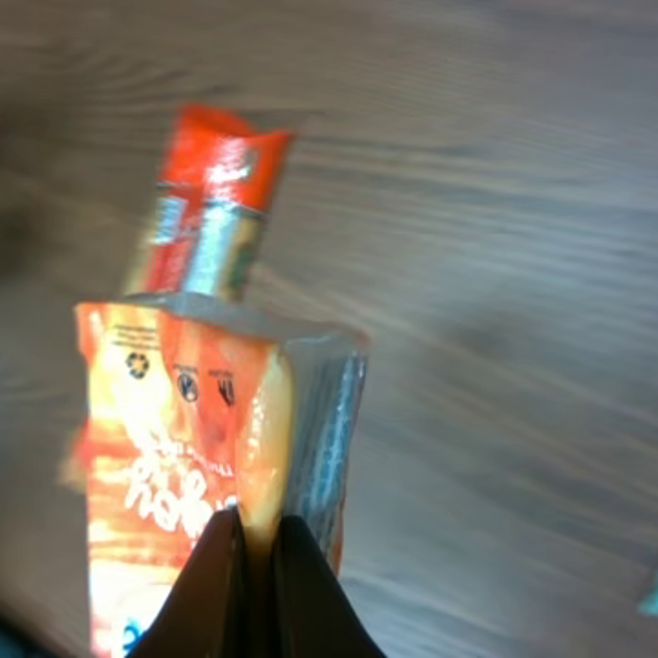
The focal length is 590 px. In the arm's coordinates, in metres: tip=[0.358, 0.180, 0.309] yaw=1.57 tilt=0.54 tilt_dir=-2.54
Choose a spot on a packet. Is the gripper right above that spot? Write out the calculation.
Packet: at (225, 382)
Spot straight below the gripper: (423, 382)
Gap right in the picture ≈ -0.007 m
Gap up in the picture ≈ 0.026 m
Picture right, in the arm's axes = (cos(yaw), sin(yaw)) = (cos(1.57), sin(1.57)) = (0.001, 1.000)
Picture up, in the arm's axes = (-sin(yaw), cos(yaw)) = (-1.000, 0.001)
Move = gap right · picture right + gap up · picture up = -0.007 · (0.001, 1.000) + 0.026 · (-1.000, 0.001) = (-0.026, -0.007) m
Target = tip + move = (0.358, 0.180) + (-0.026, -0.007) = (0.332, 0.173) m
Distance to move = √((-0.026)² + (-0.007)²) = 0.027 m
Lined up (within 0.02 m)? 0.027 ≥ 0.02, so no
